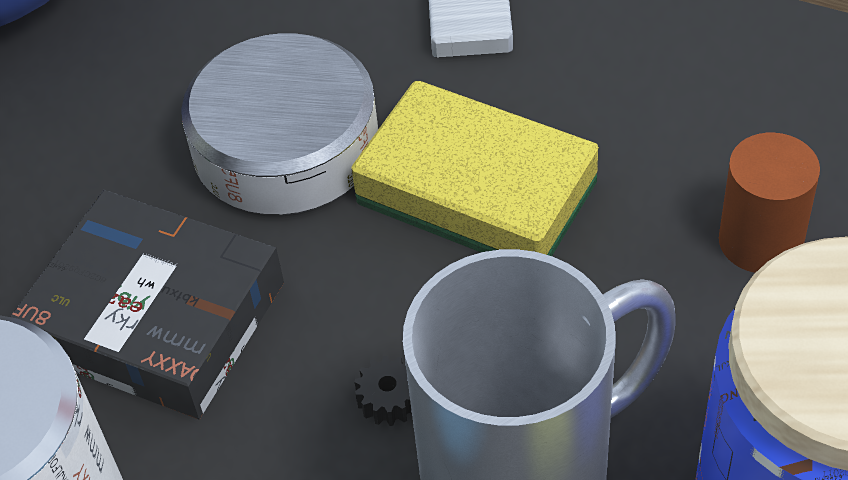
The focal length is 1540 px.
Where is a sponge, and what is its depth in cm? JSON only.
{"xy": [475, 173], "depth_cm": 65.0}
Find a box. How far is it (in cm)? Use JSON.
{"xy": [153, 301], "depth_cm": 61.8}
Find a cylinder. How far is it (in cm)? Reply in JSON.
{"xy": [767, 198], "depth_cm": 60.3}
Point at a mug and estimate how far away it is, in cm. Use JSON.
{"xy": [523, 365], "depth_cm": 56.9}
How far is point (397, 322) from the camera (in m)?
0.637
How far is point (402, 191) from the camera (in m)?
0.650
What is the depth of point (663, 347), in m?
0.559
